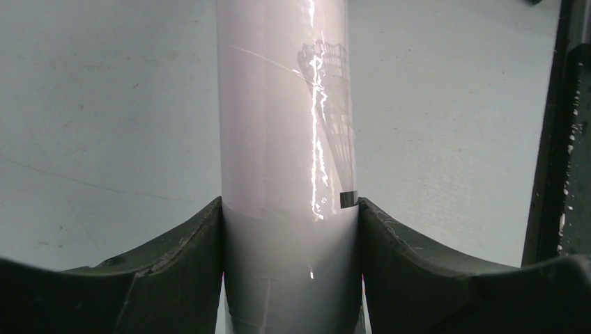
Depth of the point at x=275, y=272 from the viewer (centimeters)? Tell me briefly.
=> Approximately 10.7 centimeters.
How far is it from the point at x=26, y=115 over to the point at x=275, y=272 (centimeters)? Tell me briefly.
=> About 37.7 centimeters.
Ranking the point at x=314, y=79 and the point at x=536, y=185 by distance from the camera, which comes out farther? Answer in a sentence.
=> The point at x=536, y=185 is farther.
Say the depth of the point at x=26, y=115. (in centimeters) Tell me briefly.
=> Looks like 32.7 centimeters.
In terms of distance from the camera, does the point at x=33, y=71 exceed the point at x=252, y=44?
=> Yes.
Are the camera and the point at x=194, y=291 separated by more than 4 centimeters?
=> Yes.
